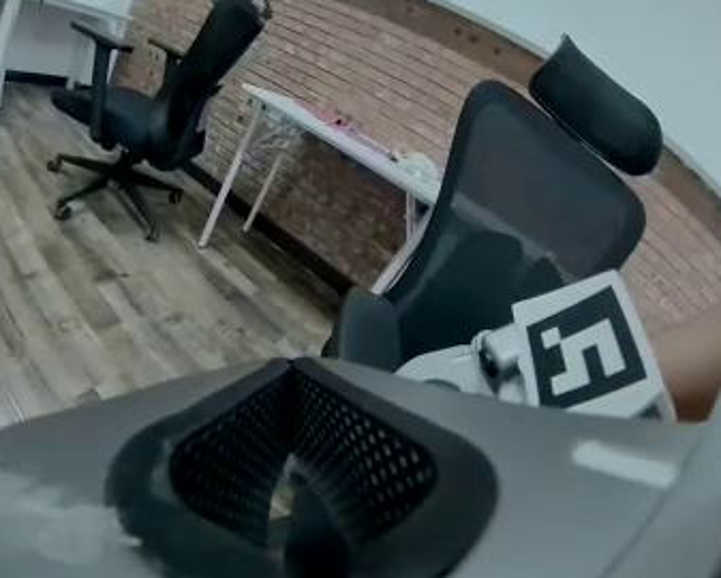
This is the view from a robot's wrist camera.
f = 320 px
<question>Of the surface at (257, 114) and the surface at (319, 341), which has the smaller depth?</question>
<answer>The surface at (257, 114)</answer>
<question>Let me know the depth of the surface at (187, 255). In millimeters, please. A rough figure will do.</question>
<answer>1205 millimeters</answer>
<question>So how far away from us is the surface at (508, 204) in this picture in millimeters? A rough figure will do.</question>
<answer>585 millimeters</answer>
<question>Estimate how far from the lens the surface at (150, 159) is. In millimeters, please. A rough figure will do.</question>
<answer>922 millimeters</answer>
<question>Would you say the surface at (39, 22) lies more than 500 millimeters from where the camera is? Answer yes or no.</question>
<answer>Yes</answer>
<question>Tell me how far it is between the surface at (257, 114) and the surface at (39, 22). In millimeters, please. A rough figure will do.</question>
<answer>1946 millimeters</answer>
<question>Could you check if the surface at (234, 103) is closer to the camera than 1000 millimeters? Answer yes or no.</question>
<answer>No</answer>
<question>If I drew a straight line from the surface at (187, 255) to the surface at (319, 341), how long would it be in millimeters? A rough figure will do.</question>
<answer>652 millimeters</answer>
